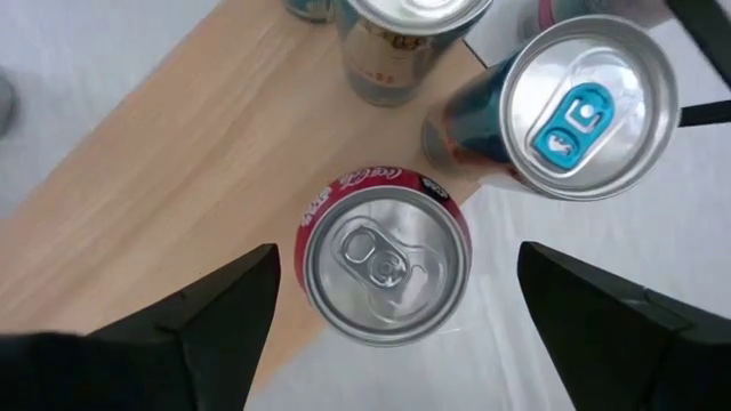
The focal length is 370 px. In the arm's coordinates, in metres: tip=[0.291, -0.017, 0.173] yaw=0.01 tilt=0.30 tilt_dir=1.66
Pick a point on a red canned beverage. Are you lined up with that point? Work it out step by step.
Red canned beverage: at (384, 247)
Going straight down, the gripper lands at: (398, 259)
Offset right in the picture ≈ -0.005 m
Offset up in the picture ≈ 0.004 m
Picture right, in the arm's axes = (cos(yaw), sin(yaw)) = (cos(0.01), sin(0.01)) = (1.000, 0.010)
Picture up, in the arm's axes = (-sin(yaw), cos(yaw)) = (-0.010, 1.000)
Move = offset right × picture right + offset up × picture up = -0.005 × (1.000, 0.010) + 0.004 × (-0.010, 1.000) = (-0.005, 0.004) m
New position = tip + move = (0.291, -0.017) + (-0.005, 0.004) = (0.286, -0.013) m
Distance to move = √((-0.005)² + 0.004²) = 0.006 m
Lined up (within 0.02 m)? 0.006 < 0.02, so yes
